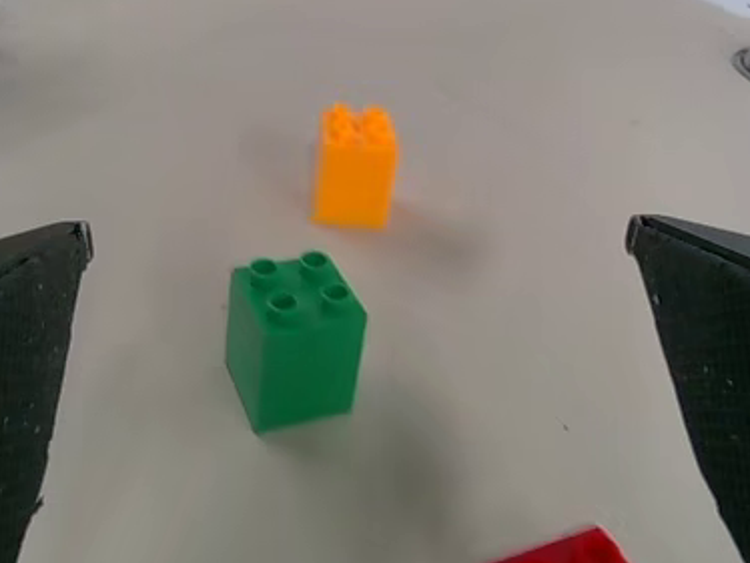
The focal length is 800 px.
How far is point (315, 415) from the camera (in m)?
0.236
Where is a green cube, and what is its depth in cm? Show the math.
Location: (295, 341)
Edges: (286, 260), (306, 421)
Apparent size = sqrt((306 - 286)^2 + (421 - 260)^2) = 162 px
Real size ≈ 4.8 cm
Distance = focal length * real size / apparent size = 800 * 4.8 / 162 = 23.7 cm
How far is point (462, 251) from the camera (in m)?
0.333
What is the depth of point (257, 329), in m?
0.218
